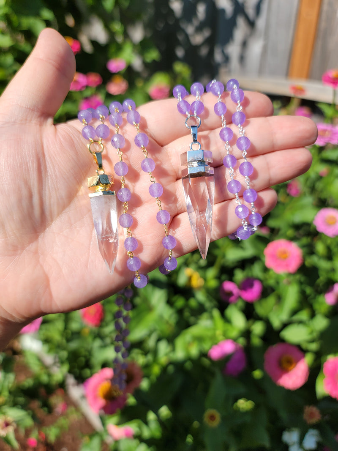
1. To pick up the clear quartz point pendant located at (x=198, y=194), how wide is it across?
14 mm
2. How long would the clear quartz point pendant located at (x=198, y=194) be if I held it up to a ruler?
62 mm
3. Camera distance of the clear quartz point pendant located at (x=198, y=194)?
207 mm
